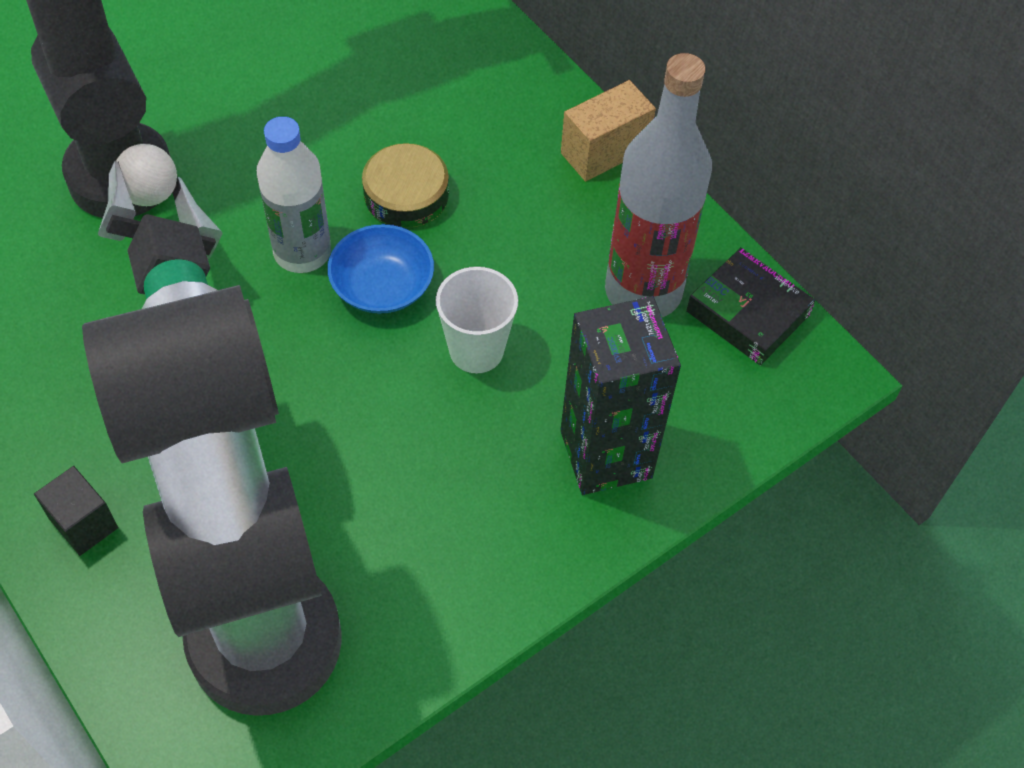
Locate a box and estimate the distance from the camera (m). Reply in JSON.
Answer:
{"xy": [750, 305], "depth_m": 1.302}

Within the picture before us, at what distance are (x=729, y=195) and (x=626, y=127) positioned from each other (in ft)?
1.683

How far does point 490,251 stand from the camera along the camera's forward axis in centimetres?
136.0

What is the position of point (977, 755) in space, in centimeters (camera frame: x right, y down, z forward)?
(58.1, 46.4, 172.8)

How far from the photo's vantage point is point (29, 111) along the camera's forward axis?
1437 millimetres

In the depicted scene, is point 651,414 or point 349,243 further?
point 349,243

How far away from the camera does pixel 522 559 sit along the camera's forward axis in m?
1.193

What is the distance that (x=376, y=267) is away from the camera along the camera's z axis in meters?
1.342

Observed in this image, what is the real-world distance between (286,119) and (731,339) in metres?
0.456

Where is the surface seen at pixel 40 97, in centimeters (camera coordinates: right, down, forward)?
(-49.3, -29.9, 144.7)

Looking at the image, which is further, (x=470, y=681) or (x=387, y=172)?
(x=387, y=172)

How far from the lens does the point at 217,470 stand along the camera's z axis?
36.14 inches

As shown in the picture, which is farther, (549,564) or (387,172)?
(387,172)

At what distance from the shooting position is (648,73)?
6.121 ft

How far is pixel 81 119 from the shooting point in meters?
1.245

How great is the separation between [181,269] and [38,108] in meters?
0.407

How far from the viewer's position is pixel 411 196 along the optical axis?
134.8 cm

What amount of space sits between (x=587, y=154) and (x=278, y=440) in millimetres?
418
